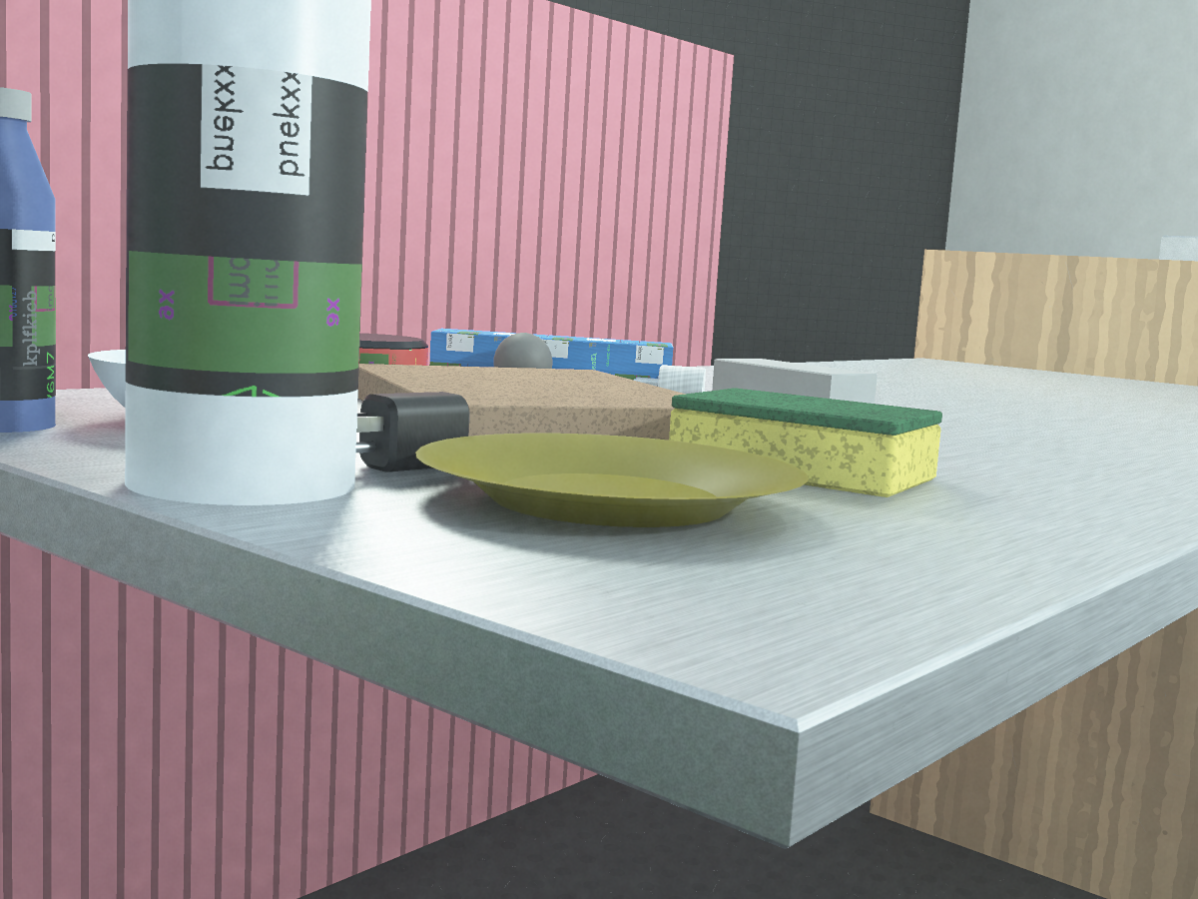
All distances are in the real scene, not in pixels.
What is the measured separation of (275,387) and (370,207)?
942 mm

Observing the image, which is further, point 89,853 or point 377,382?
point 89,853

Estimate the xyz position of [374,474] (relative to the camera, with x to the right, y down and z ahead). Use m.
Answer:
(-0.096, 0.011, 0.538)

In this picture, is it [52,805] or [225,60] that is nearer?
[225,60]

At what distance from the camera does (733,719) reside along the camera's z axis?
0.282 metres

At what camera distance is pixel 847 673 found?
307 mm

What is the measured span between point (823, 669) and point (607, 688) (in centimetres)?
5.3

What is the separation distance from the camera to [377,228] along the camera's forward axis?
4.495 feet

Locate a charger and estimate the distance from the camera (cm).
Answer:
[678, 379], 89.3 cm

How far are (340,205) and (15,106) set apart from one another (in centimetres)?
22.0

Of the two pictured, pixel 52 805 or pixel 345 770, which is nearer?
pixel 52 805

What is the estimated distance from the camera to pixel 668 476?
1.795 ft

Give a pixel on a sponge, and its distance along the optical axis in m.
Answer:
(818, 437), 0.573 m

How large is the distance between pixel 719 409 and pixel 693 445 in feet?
0.115

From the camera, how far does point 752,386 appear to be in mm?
801

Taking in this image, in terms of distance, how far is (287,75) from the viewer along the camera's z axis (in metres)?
0.442

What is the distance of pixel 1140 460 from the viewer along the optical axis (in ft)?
2.432

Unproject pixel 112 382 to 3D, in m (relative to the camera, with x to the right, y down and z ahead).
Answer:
(-0.238, -0.033, 0.613)

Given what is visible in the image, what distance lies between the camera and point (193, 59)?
0.435 m
